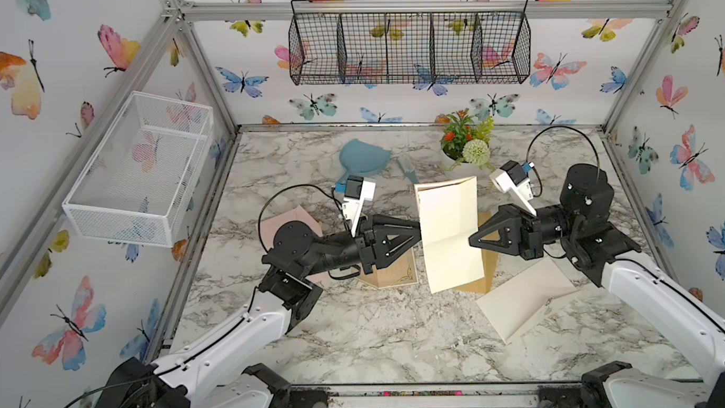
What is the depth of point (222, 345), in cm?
49.1
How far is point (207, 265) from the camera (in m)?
0.954
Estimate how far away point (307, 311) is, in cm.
61.6
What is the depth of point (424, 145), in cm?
119.4
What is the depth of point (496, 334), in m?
0.848
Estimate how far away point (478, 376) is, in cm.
80.0
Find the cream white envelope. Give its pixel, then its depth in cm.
(507, 307), 88.2 cm
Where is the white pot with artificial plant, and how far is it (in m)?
(465, 138), 0.998 m
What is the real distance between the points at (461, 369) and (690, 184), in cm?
67.6
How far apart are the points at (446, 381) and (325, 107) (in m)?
0.818
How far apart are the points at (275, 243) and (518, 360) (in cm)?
57.2
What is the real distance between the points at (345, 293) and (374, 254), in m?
0.347
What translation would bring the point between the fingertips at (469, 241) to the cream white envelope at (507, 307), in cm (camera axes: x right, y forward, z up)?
12.7, 24.1, -19.2
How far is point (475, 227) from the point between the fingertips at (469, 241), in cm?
2.7
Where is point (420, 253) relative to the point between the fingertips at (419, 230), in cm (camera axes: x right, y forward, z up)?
0.0, -2.7, -3.1
